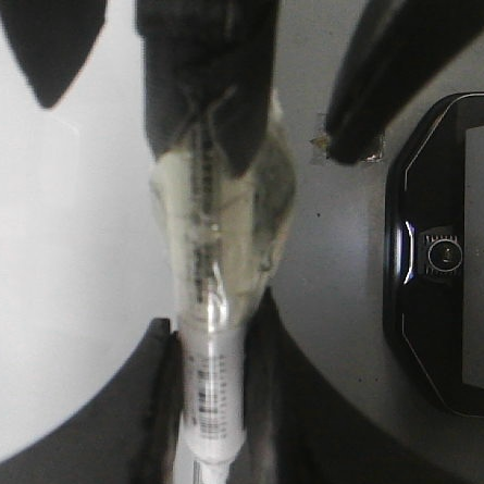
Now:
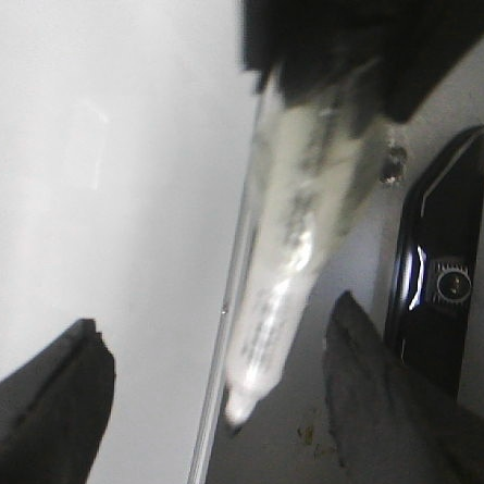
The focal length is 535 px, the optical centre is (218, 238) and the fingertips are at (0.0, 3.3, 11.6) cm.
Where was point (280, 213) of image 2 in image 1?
[187, 270]
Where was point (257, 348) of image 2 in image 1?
[207, 415]
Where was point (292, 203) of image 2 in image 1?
[194, 258]
